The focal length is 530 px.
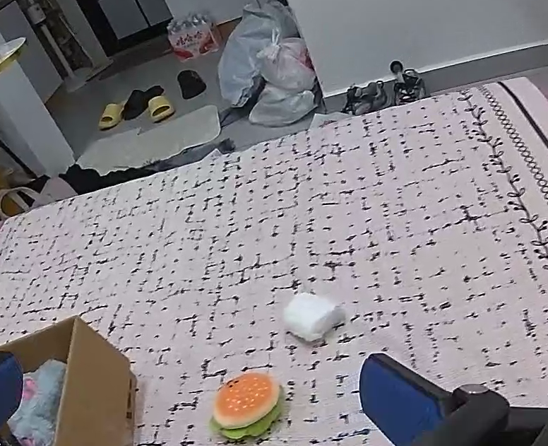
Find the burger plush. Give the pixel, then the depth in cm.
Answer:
[246, 407], 39.8 cm

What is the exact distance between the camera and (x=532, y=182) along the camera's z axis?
20.51 inches

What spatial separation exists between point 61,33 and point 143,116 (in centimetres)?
144.1

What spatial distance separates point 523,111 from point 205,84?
6.283 ft

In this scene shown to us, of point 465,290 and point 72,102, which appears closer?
point 465,290

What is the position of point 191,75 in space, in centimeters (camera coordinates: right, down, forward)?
(-36.9, -68.1, 234.4)

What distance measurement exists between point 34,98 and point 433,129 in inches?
73.13

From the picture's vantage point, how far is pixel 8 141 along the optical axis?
1.88 meters

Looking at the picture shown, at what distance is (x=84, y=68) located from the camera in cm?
336.1

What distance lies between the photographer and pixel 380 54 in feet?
5.36

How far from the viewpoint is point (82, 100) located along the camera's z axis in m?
2.89

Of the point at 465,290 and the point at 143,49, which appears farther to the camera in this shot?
the point at 143,49

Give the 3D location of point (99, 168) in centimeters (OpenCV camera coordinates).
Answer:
(-69.8, -22.3, 204.1)

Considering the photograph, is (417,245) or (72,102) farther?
(72,102)

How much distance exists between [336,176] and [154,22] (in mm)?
3107

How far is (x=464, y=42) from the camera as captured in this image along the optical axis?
1.57 metres

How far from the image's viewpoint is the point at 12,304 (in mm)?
691

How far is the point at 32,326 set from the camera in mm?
630
